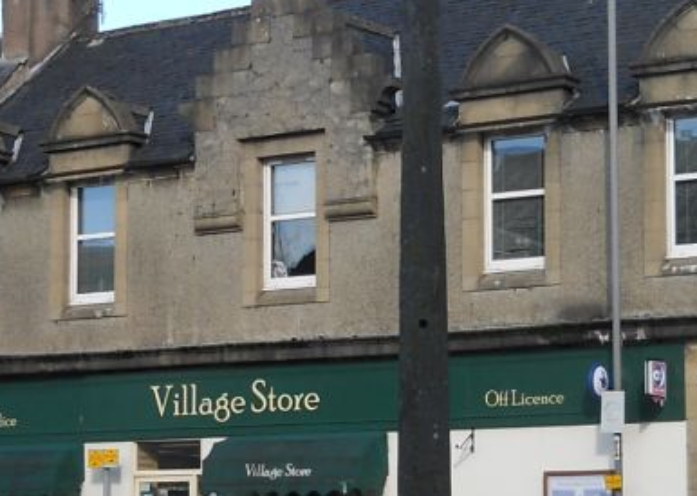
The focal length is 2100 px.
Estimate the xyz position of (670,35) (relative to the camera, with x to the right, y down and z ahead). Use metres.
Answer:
(3.86, -2.55, 25.05)

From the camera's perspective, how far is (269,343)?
2802 cm

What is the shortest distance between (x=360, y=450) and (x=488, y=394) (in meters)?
1.86

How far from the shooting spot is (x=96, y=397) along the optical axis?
97.7 feet

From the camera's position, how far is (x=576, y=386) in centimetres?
2550

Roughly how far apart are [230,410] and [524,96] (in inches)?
239

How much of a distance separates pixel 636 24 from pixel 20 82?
1150 centimetres

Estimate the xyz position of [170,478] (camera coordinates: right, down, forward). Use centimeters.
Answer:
(-245, 319, 2907)

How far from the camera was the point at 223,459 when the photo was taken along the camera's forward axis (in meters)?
27.9

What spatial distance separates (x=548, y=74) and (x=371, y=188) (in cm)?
298

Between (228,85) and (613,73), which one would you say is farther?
(228,85)

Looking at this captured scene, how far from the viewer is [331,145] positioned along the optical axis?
27902 millimetres

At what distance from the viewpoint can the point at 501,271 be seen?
86.7 ft

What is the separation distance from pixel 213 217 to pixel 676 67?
7.13 m

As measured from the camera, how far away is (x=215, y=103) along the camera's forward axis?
95.0 feet

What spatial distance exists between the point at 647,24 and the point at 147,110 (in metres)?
7.75

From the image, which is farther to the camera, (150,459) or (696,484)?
(150,459)

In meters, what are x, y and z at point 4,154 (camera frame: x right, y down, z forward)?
(-5.12, -1.40, 31.35)

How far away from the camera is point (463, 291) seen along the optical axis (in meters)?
26.6

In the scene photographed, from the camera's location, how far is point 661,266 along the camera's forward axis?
25.1m
